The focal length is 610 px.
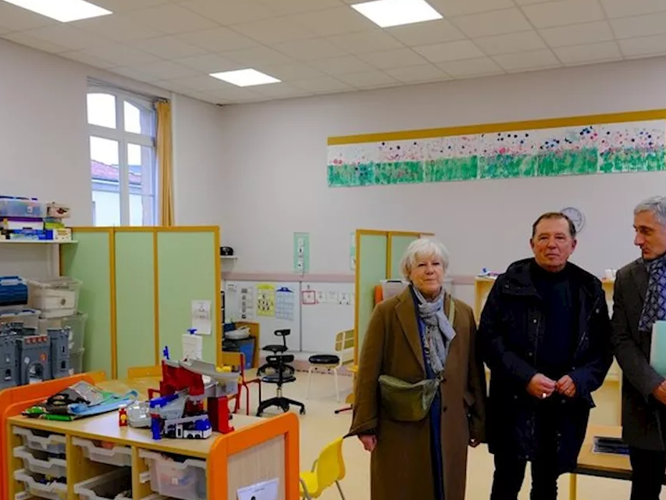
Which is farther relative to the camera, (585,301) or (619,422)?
(619,422)

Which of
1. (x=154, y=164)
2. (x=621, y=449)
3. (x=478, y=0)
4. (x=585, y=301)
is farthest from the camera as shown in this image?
(x=154, y=164)

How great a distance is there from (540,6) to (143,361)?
410 centimetres

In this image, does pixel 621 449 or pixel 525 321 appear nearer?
pixel 525 321

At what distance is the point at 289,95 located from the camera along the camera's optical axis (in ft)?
24.8

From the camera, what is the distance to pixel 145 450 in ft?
7.29

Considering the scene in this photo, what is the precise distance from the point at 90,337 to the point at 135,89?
3121 mm

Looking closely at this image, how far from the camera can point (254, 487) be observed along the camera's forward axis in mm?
2224

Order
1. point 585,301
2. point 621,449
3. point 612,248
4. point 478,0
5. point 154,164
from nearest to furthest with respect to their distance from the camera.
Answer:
point 585,301, point 621,449, point 478,0, point 612,248, point 154,164

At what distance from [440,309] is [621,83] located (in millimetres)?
4575

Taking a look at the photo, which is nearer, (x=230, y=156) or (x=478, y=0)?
(x=478, y=0)

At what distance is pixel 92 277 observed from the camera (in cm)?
526

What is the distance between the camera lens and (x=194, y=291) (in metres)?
4.53

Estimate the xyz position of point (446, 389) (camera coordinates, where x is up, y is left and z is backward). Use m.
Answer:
(-0.55, -0.45, -2.34)

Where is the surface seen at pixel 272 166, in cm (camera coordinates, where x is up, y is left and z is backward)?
(106, 76, -791)

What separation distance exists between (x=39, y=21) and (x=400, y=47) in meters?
3.02

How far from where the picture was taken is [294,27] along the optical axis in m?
5.17

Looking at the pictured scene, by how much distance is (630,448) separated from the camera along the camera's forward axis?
220cm

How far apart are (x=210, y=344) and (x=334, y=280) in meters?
3.13

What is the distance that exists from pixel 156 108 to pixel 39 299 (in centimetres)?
312

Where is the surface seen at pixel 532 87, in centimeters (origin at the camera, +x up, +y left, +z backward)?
(171, -210, -621)

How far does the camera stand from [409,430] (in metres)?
2.33

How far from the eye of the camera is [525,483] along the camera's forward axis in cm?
390
